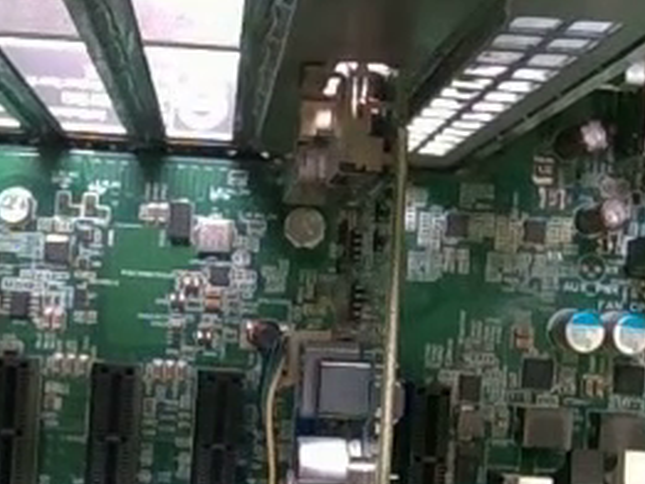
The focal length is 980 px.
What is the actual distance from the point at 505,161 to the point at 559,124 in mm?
12

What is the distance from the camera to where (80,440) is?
0.191m

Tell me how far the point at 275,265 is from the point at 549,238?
5.6 cm

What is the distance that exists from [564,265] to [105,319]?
9.4 cm

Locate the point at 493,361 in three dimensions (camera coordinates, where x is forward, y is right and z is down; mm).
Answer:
(201, 34, 25)

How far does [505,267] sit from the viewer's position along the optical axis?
8.01 inches

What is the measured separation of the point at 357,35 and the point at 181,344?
95mm

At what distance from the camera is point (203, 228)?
0.198 metres

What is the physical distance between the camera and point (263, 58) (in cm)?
13.0

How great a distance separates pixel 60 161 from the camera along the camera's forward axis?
0.196 metres

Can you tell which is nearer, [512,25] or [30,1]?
[512,25]

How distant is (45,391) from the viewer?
0.626ft

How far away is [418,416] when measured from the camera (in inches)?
7.64

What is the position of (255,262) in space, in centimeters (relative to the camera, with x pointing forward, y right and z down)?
(19.8, -1.4, 0.4)

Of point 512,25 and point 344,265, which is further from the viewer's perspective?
point 344,265

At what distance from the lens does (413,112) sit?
149 mm
